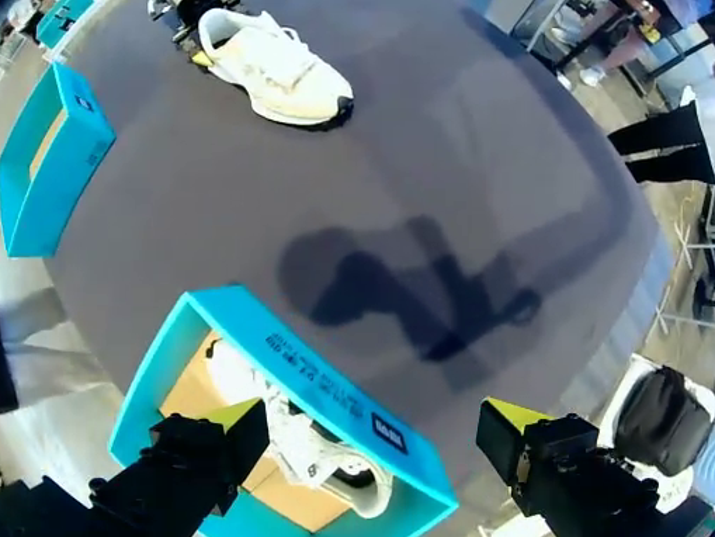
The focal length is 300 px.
how far is the table shoe at (273, 65) from the spot at pixel (430, 339) in real life
Tell me briefly.
Answer: Somewhere around 41 centimetres.
Is the spot at pixel (587, 291) at a shallower depth than the table shoe at (273, 65)? Return a boolean.
Answer: false
How far from the camera would you say the spot at pixel (313, 331) is? Tell me briefly.
Answer: Roughly 38 centimetres from the viewpoint.
Tell me how far into the scene the boxed shoe at (315, 454) sits, measured from the camera. Tell me briefly.
Answer: Maybe 27 centimetres.
